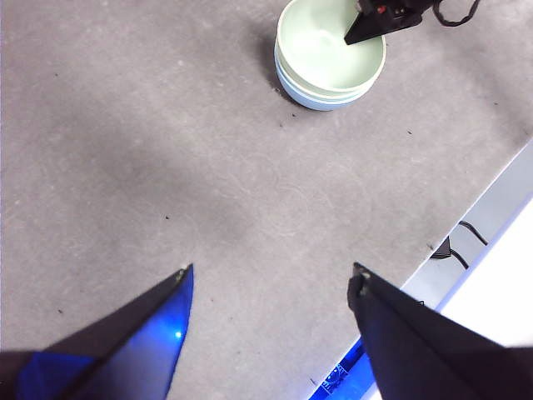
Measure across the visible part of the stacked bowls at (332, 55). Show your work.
Physical size ≈ 13.7 cm
Edge pixels: (274, 55), (385, 55)
Apparent size = 385 - 274 = 111 px
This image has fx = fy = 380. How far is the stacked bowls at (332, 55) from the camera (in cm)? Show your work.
Distance = focal length × physical size / apparent size = 380 × 13.7 / 111 = 46.9 cm
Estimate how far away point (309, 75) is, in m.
0.508
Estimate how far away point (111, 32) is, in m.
0.523
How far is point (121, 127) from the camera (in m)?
0.479
